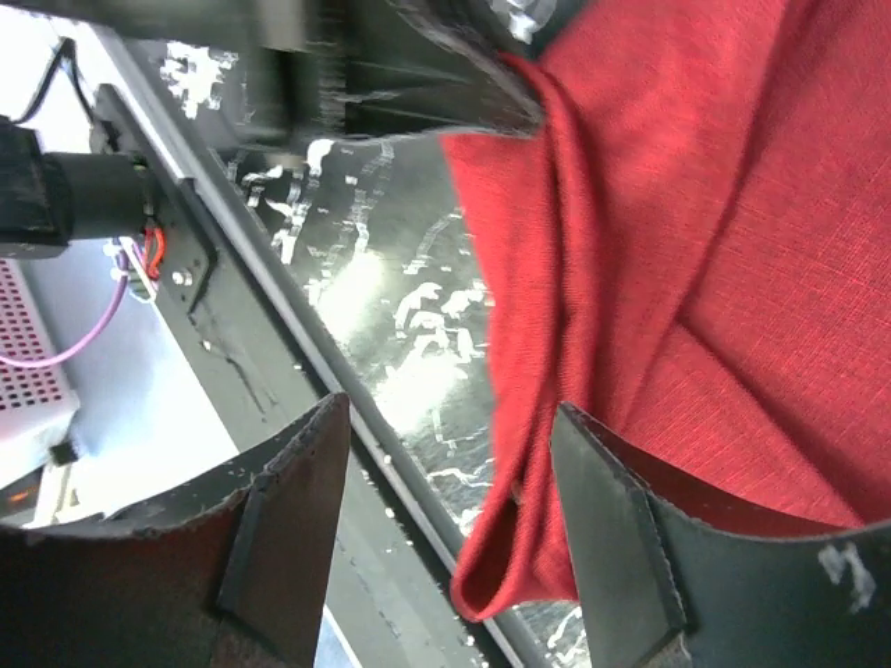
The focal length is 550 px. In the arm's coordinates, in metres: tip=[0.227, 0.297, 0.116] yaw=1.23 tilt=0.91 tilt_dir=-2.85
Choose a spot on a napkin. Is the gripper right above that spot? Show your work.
Napkin: at (696, 209)
Where the gripper would land: (573, 358)
Error right in the image ≈ 0.040 m
Error up in the image ≈ 0.055 m
Image right, in the arm's axes = (cos(yaw), sin(yaw)) = (cos(1.23), sin(1.23)) = (0.334, 0.942)
Image up, in the arm's axes = (-sin(yaw), cos(yaw)) = (-0.942, 0.334)
Move = error right × image right + error up × image up = 0.040 × (0.334, 0.942) + 0.055 × (-0.942, 0.334) = (-0.038, 0.056) m
Target = tip + move = (0.227, 0.297) + (-0.038, 0.056) = (0.189, 0.353) m
Distance to move = √((-0.038)² + 0.056²) = 0.068 m
Lined up (within 0.02 m)? 0.068 ≥ 0.02, so no
